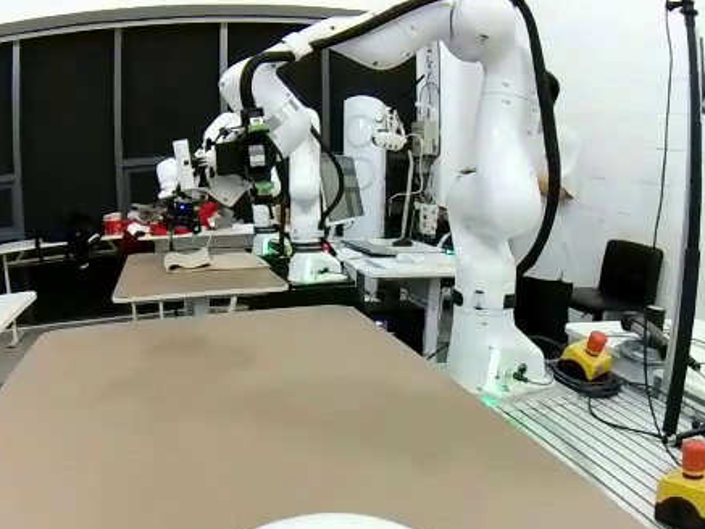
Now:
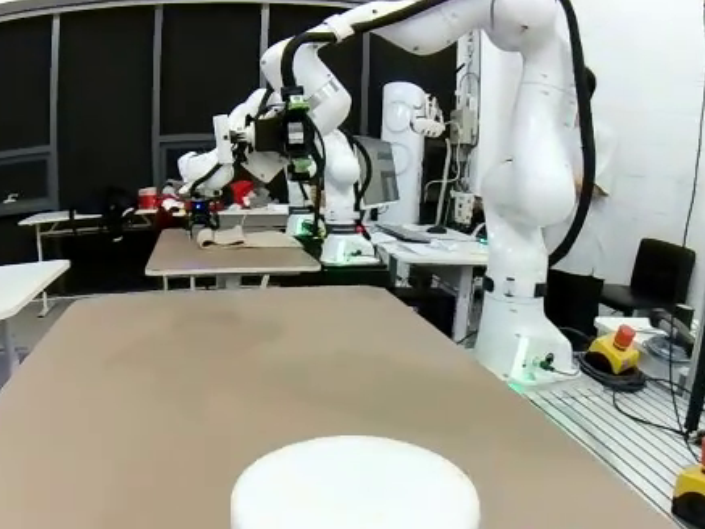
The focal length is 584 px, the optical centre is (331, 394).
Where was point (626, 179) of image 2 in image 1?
[592, 181]
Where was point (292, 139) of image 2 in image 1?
[254, 162]
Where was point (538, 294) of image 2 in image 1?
[507, 305]
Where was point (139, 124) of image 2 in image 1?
[102, 150]
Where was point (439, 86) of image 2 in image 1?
[400, 98]
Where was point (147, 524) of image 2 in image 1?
out of view
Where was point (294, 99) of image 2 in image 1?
[254, 121]
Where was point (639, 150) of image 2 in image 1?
[602, 153]
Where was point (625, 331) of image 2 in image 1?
[597, 337]
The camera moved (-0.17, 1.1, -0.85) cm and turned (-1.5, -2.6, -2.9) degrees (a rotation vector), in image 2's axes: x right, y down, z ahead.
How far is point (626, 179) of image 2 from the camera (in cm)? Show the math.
In image 1: (592, 181)
Lens distortion: too large to triangulate
Depth ~ 310.7 cm
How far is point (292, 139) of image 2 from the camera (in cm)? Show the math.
In image 1: (254, 162)
Lens distortion: too large to triangulate
Depth ~ 77.7 cm
